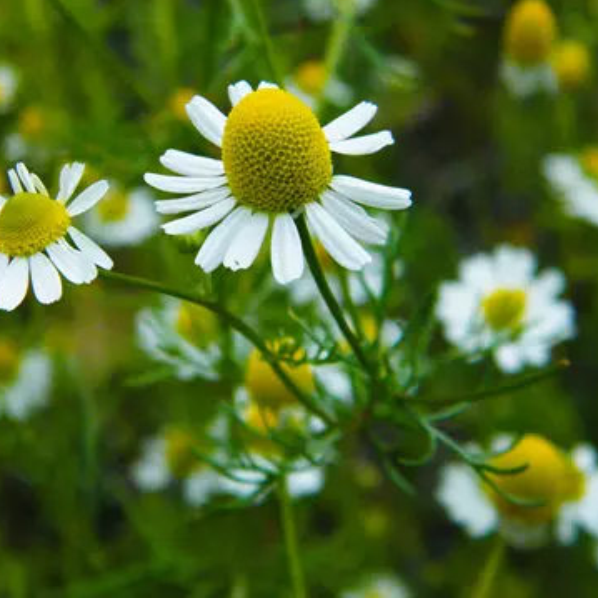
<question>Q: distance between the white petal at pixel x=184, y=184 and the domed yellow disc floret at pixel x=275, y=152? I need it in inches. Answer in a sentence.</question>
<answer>A straight line from the white petal at pixel x=184, y=184 to the domed yellow disc floret at pixel x=275, y=152 would be 0.3 inches long.</answer>
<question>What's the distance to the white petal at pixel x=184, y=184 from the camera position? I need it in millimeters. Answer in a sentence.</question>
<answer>In this image, the depth of the white petal at pixel x=184, y=184 is roughly 127 millimeters.</answer>
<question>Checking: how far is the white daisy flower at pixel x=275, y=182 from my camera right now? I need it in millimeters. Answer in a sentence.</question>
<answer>Looking through the camera, the white daisy flower at pixel x=275, y=182 is about 126 millimeters away.</answer>
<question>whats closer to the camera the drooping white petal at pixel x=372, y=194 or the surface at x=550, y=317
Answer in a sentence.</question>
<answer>Comparing the drooping white petal at pixel x=372, y=194 and the surface at x=550, y=317, the smaller distance from the camera belongs to the drooping white petal at pixel x=372, y=194.</answer>
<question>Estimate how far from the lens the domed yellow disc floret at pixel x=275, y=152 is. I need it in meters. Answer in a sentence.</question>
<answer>From the viewpoint of this photo, the domed yellow disc floret at pixel x=275, y=152 is 0.126 meters away.</answer>
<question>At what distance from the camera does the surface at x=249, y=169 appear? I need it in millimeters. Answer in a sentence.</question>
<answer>The surface at x=249, y=169 appears at a camera distance of 126 millimeters.</answer>
